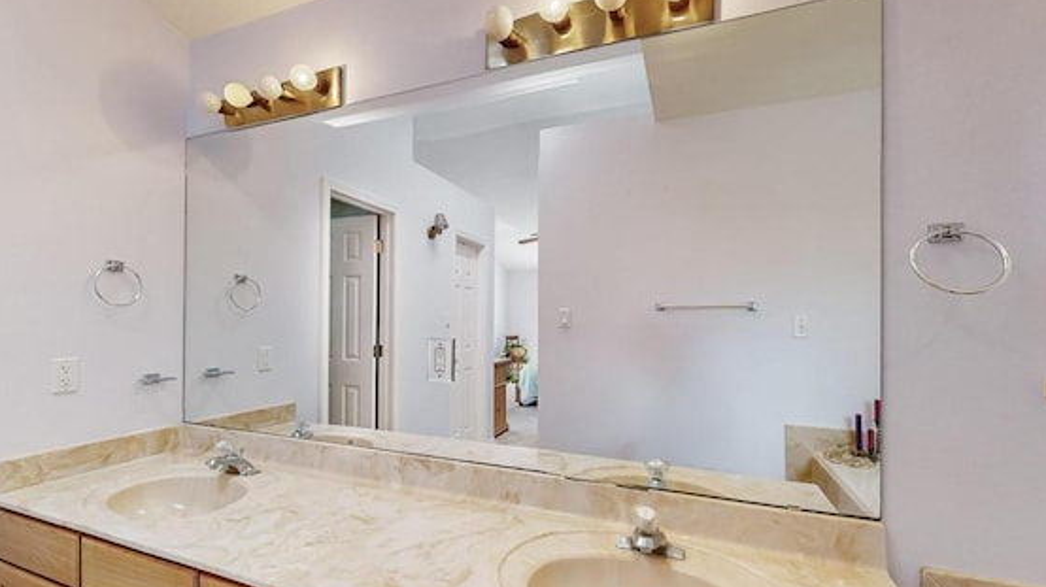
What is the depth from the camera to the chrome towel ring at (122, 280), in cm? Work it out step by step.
Opposite edges: (91, 283), (142, 283)
Actual size across the line of sight ≈ 17.5 cm
Size in the image = 142 - 91 = 51 px
Focal length ≈ 500 px
Depth = focal length × actual size / size in the image = 500 × 17.5 / 51 = 171.6 cm
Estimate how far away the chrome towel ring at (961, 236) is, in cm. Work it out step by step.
Opposite edges: (907, 259), (1012, 259)
Actual size across the line of sight ≈ 20.2 cm
Size in the image = 1012 - 907 = 105 px
Depth = focal length × actual size / size in the image = 500 × 20.2 / 105 = 96.2 cm
